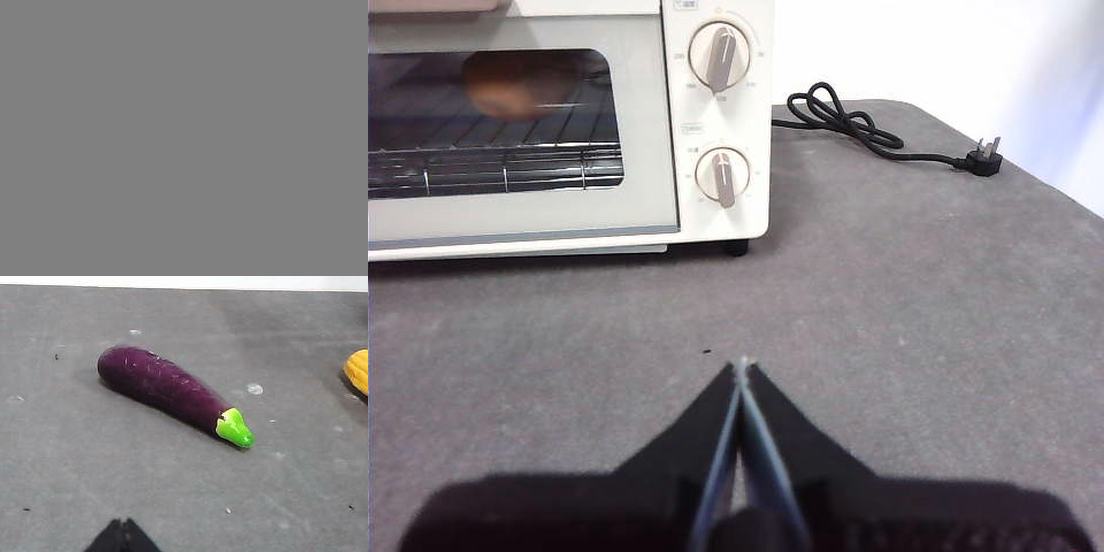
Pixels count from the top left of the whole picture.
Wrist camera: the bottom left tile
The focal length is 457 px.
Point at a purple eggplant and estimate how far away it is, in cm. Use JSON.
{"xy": [170, 389], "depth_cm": 38.9}
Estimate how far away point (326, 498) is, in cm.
32.0
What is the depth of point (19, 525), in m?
0.29
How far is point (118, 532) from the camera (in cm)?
11.9
